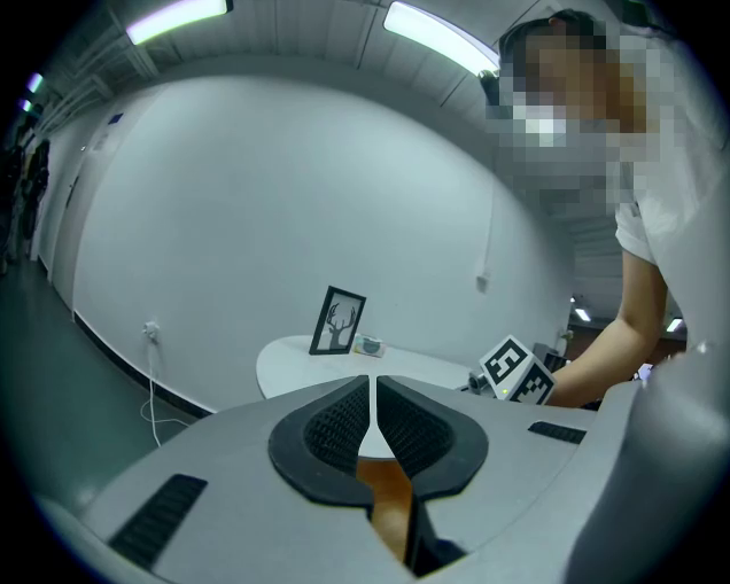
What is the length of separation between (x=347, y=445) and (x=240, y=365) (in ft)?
2.991

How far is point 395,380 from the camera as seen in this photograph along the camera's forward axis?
0.097 metres

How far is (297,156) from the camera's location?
2.402 ft

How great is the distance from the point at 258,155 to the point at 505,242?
1.687 m

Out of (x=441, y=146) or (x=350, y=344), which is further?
(x=441, y=146)

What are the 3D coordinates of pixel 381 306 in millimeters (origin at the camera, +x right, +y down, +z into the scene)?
(82, 74, 851)

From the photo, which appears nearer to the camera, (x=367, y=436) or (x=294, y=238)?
(x=367, y=436)

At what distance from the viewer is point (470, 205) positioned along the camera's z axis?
0.972 metres

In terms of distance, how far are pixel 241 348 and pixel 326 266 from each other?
56.7 centimetres

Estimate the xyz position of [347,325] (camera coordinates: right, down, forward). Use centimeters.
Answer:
(-5.7, 10.6, 54.7)

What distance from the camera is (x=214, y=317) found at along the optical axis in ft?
2.218

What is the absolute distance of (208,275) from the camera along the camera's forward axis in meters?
0.665

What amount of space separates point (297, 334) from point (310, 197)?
0.651 meters

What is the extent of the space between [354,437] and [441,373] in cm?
70.1

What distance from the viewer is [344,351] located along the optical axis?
56.0cm

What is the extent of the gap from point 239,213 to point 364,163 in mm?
686

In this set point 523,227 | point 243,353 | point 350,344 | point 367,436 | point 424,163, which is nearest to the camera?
point 367,436

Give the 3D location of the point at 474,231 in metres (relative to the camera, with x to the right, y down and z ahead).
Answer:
(0.710, -0.397, 0.982)

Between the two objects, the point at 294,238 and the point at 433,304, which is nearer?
the point at 294,238

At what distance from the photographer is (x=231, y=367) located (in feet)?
2.285

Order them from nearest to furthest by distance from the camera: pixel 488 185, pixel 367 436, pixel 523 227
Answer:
pixel 367 436 < pixel 488 185 < pixel 523 227

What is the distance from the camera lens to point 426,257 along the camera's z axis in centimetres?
90.1

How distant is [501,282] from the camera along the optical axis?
105.7 centimetres
